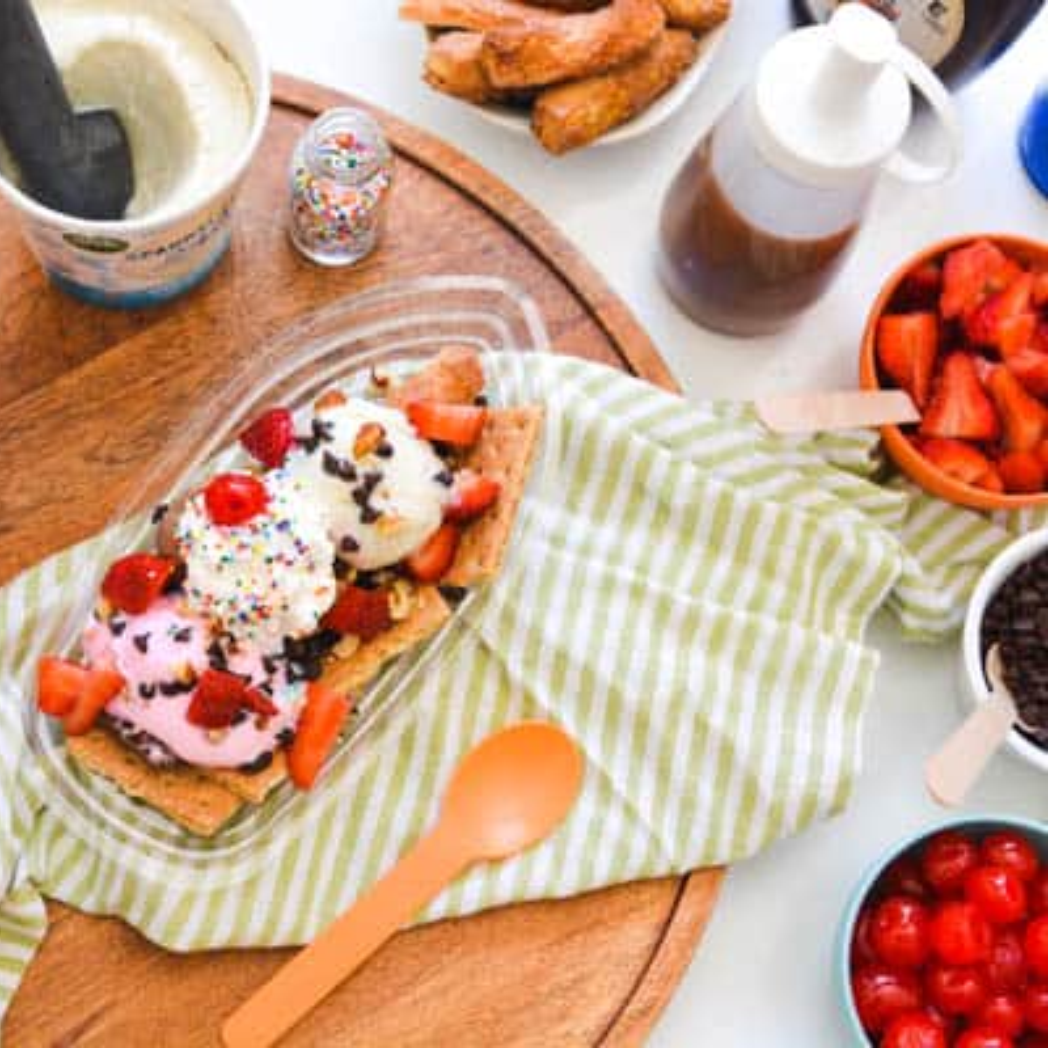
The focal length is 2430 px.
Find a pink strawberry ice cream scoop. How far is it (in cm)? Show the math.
Position in the image: (174, 677)
Edge pixels: (87, 627), (286, 740)
Span in pixels = sqrt((286 - 87)^2 + (740 - 627)^2) = 229 px
True span ≈ 7.4 cm
Depth = focal length * true span / span in pixels = 2430 * 7.4 / 229 = 78.5 cm
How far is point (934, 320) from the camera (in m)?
0.835
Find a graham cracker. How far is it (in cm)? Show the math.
Position in the image: (512, 472)
Edge pixels: (470, 585), (522, 407)
Span in pixels = sqrt((522 - 470)^2 + (585 - 407)^2) = 185 px
True span ≈ 6.1 cm
Depth = focal length * true span / span in pixels = 2430 * 6.1 / 185 = 80.1 cm
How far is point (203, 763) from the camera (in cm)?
78.5
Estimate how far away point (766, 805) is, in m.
0.784
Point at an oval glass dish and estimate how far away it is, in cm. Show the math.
Position in the image: (213, 449)
Edge pixels: (119, 863), (407, 281)
Span in pixels = sqrt((407 - 119)^2 + (863 - 281)^2) = 649 px
True span ≈ 22.0 cm
Depth = focal length * true span / span in pixels = 2430 * 22.0 / 649 = 82.4 cm
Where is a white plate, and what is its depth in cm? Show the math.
Position in the image: (643, 119)
Edge pixels: (499, 127), (713, 61)
Span in pixels = sqrt((713 - 499)^2 + (127 - 61)^2) = 224 px
True span ≈ 8.0 cm
Depth = focal length * true span / span in pixels = 2430 * 8.0 / 224 = 86.8 cm
